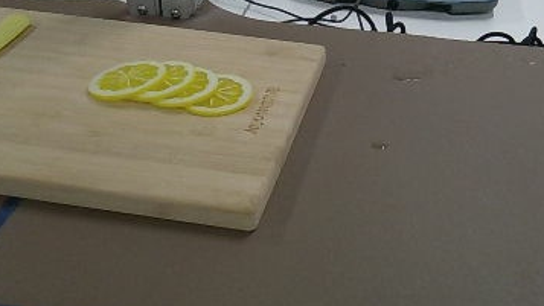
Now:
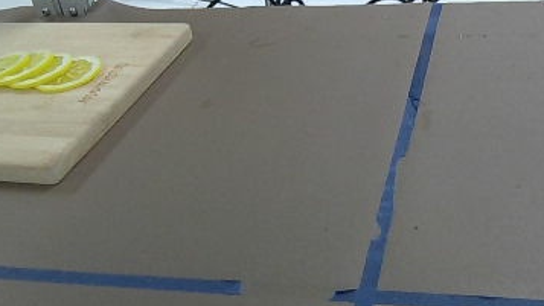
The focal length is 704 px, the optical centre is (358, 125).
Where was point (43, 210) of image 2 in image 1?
[252, 264]
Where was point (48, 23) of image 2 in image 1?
[151, 25]
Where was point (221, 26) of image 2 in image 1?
[350, 51]
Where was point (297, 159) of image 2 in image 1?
[518, 222]
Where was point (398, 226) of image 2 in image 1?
out of view
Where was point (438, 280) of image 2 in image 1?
out of view
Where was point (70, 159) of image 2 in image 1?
[265, 202]
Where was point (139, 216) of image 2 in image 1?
[373, 281]
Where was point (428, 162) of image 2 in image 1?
out of view
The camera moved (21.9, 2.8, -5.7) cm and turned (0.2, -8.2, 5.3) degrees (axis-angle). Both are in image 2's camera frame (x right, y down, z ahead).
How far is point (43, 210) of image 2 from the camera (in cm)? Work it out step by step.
Match in image 1: (252, 264)
Lens distortion: small
Without the rotation = (252, 264) rotated by (-0.2, 8.2, -5.3) degrees = (367, 270)
Parallax in x = 367 - 43 = 324 px
Pixels from centre = 367 - 358 = 9 px
Depth = (focal length * move right - pixels from centre * move ahead) / parallax = (704 * 21.9 - 9 * (-5.7)) / 324 = (15417.6 - (-51.3)) / 324 = 15468.9 / 324 = 47.7 cm
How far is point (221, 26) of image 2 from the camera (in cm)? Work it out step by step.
Match in image 1: (350, 51)
Lens distortion: small
Without the rotation = (350, 51) rotated by (-0.2, 8.2, -5.3) degrees = (444, 49)
Parallax in x = 444 - 221 = 223 px
Pixels from centre = 444 - 358 = 86 px
Depth = (focal length * move right - pixels from centre * move ahead) / parallax = (704 * 21.9 - 86 * (-5.7)) / 223 = (15417.6 - (-490.2)) / 223 = 15907.8 / 223 = 71.3 cm
